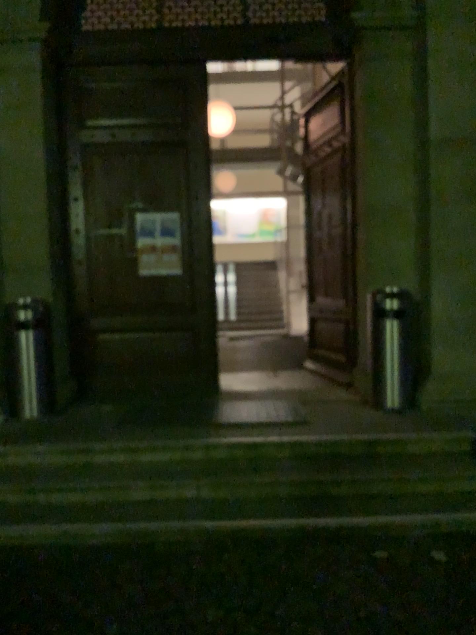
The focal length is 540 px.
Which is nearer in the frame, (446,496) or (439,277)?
(446,496)

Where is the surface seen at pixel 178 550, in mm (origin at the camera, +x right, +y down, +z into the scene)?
(-335, 1375, 3084)

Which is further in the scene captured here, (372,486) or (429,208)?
(429,208)

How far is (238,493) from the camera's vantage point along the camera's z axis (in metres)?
3.56

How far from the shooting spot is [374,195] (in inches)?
197

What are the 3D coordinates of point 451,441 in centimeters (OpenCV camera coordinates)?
(154, 94, 387)

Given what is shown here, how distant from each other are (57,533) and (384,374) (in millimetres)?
2809

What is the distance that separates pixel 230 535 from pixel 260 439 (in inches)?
34.8

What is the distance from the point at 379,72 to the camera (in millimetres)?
4949

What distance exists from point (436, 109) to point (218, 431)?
3301 mm

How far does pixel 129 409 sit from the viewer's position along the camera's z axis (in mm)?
4719

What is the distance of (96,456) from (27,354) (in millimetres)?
1277

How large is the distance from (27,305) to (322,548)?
3.13 meters

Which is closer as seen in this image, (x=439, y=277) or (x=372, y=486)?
(x=372, y=486)

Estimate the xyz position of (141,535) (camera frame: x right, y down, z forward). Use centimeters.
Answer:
(-57, 135, 322)

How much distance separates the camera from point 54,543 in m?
3.17

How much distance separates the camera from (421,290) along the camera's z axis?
15.9ft

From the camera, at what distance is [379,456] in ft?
12.4

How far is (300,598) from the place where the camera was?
264 centimetres

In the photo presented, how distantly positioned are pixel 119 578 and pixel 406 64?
466 centimetres

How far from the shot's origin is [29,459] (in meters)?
3.82
